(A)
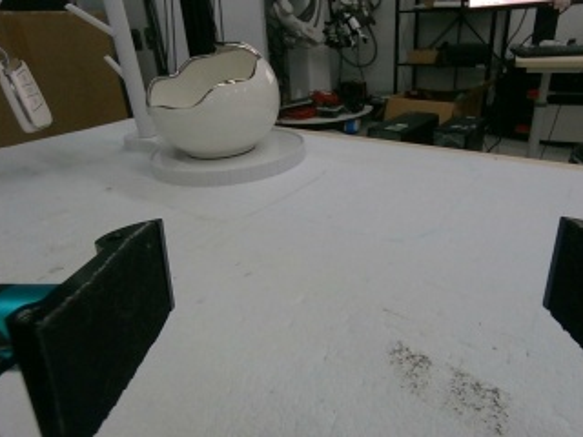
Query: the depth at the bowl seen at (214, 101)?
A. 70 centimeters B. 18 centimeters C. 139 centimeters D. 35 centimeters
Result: D
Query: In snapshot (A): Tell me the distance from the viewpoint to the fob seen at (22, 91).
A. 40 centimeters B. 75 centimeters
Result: A
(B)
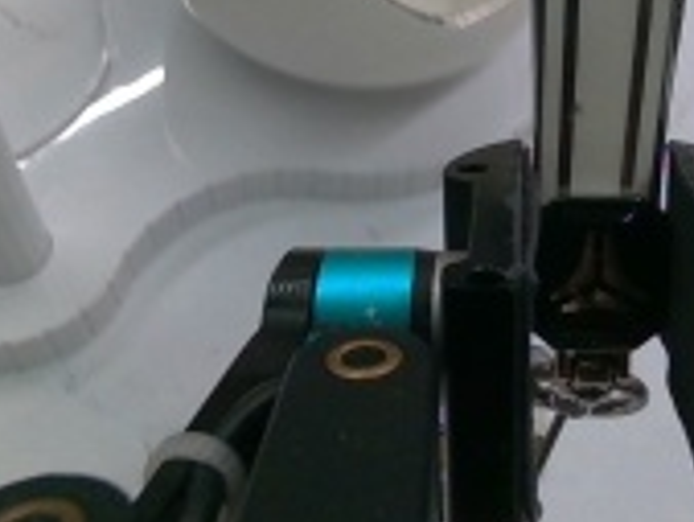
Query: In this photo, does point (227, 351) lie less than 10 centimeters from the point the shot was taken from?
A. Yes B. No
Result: B
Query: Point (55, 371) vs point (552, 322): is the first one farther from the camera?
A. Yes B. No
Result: A
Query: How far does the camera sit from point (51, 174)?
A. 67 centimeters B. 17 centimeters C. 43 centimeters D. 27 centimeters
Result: D
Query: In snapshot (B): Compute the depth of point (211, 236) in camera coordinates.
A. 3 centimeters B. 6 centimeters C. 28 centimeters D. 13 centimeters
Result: C
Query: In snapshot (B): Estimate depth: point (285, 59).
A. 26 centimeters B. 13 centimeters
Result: A
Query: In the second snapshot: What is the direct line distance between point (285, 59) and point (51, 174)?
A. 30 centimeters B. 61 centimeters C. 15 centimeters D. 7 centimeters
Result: D
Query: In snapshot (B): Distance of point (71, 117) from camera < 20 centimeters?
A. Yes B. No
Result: B
